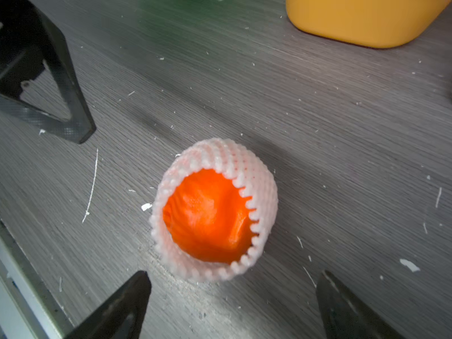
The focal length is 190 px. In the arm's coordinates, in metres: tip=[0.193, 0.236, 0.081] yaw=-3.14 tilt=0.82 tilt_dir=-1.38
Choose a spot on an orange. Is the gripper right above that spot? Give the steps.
Orange: pixel (206, 214)
Where the gripper would land: (253, 264)
Gap right in the image ≈ -0.017 m
Gap up in the image ≈ 0.029 m
Image right, in the arm's axes = (cos(yaw), sin(yaw)) = (cos(-3.14), sin(-3.14)) = (-1.000, -0.002)
Image up, in the arm's axes = (-sin(yaw), cos(yaw)) = (0.002, -1.000)
Move = gap right * image right + gap up * image up = -0.017 * (-1.000, -0.002) + 0.029 * (0.002, -1.000) = (0.017, -0.029) m
New position = tip + move = (0.193, 0.236) + (0.017, -0.029) = (0.210, 0.207) m
Length of the move = sqrt(0.017^2 + (-0.029)^2) = 0.034 m
Lined up (within 0.02 m)? 0.034 >= 0.02, so no
